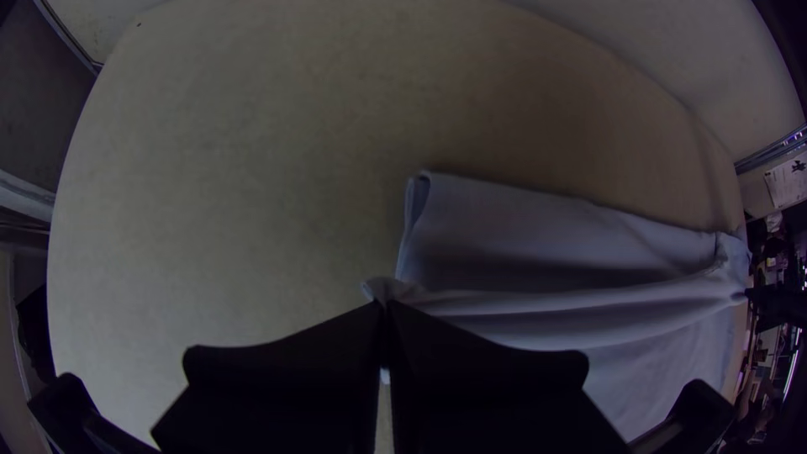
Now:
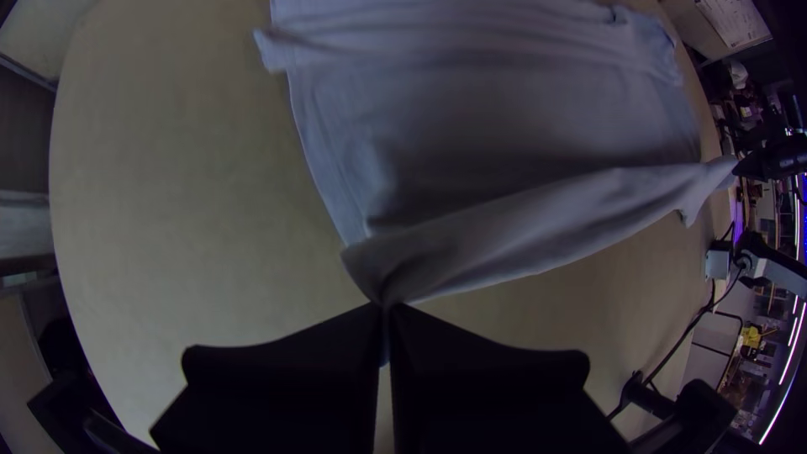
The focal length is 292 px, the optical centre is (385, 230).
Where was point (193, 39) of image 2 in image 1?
[269, 195]
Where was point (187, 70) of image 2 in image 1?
[253, 257]
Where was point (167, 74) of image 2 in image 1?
[220, 241]
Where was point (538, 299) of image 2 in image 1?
out of view
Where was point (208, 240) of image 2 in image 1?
out of view
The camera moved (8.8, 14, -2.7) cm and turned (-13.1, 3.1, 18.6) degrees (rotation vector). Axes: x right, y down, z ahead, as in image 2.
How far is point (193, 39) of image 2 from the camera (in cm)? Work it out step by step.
Same point in image 1: (269, 195)
Lens distortion: too large to triangulate
Depth ≈ 17.2 cm
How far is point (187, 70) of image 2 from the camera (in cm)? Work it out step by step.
Same point in image 1: (253, 257)
Lens distortion: too large to triangulate
Depth ≈ 17.3 cm
